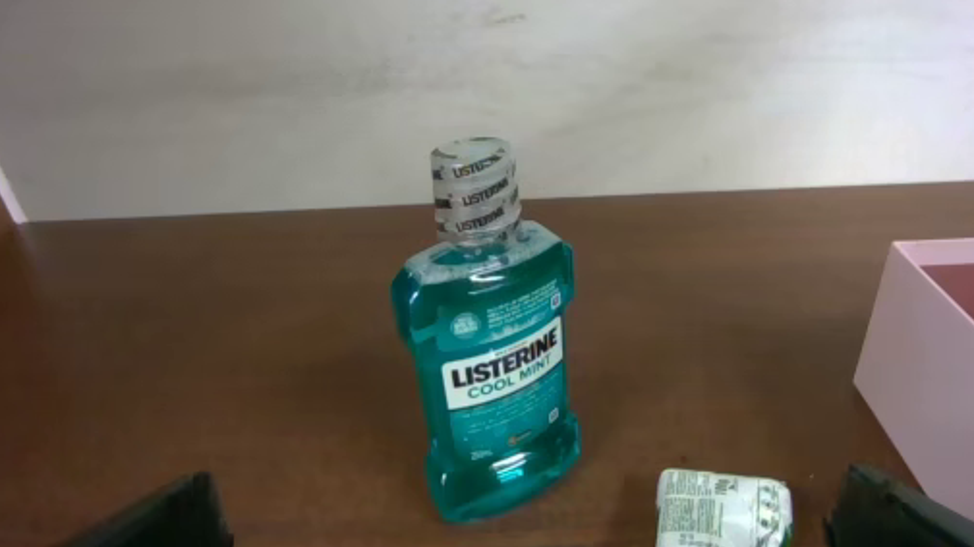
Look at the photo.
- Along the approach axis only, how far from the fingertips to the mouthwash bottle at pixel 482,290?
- ~5.5 inches.
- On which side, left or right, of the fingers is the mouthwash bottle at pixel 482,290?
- Left.
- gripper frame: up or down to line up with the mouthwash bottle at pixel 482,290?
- Down.
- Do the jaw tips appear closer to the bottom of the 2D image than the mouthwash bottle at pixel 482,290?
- Yes.
